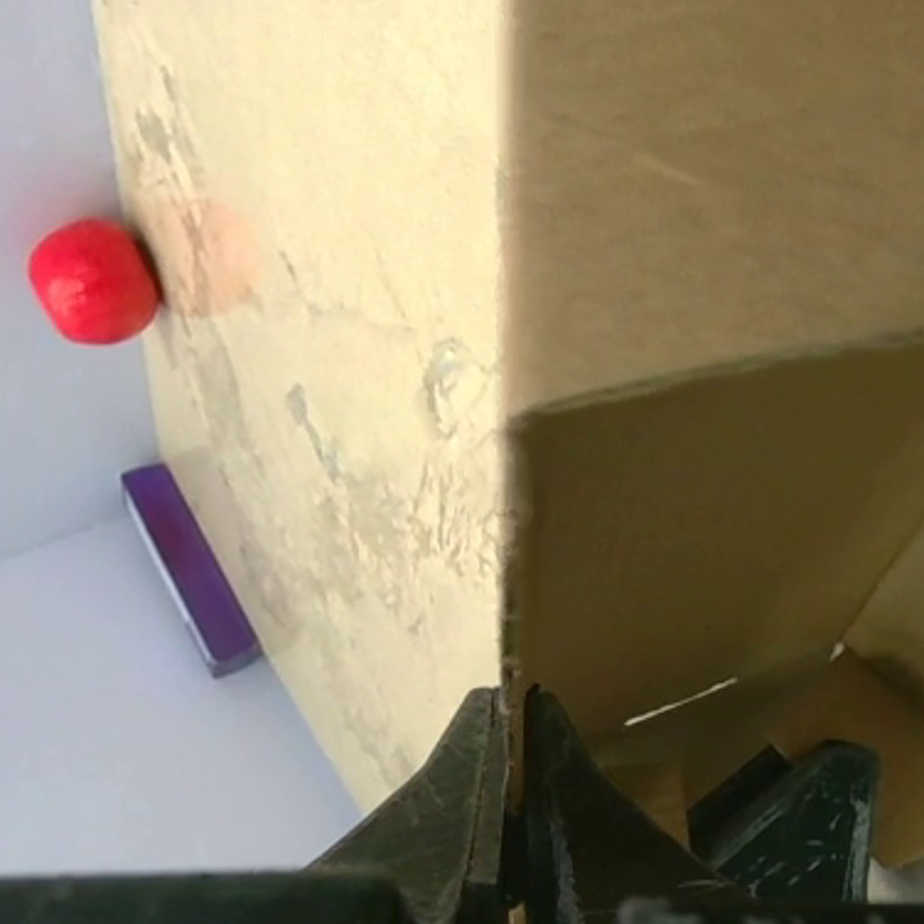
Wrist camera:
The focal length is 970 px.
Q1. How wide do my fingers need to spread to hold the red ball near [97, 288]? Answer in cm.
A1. 6.8 centimetres

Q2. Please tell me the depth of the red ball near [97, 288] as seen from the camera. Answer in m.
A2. 0.595 metres

